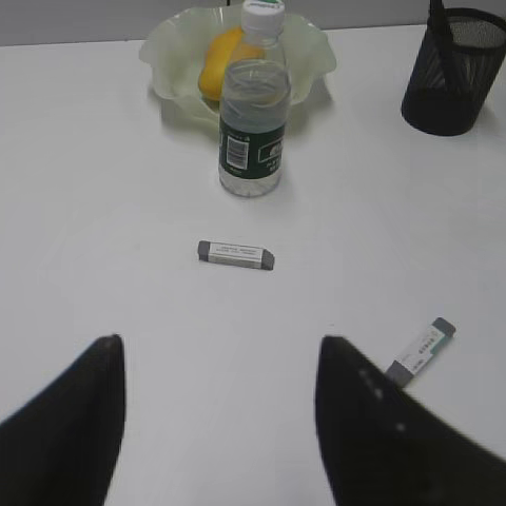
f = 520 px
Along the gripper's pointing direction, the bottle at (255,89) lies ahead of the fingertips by 0.326 meters.
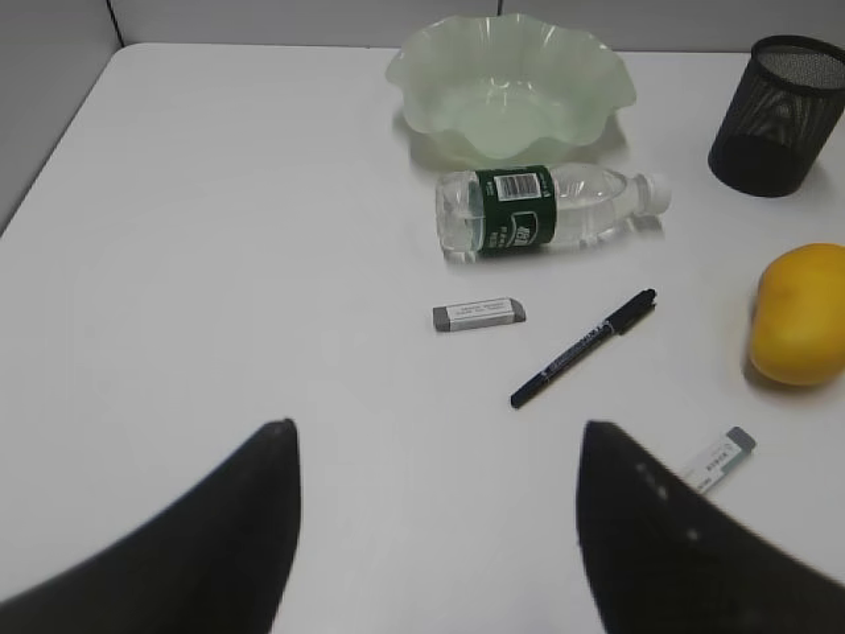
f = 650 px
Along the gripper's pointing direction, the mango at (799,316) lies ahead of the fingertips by 0.268 meters.
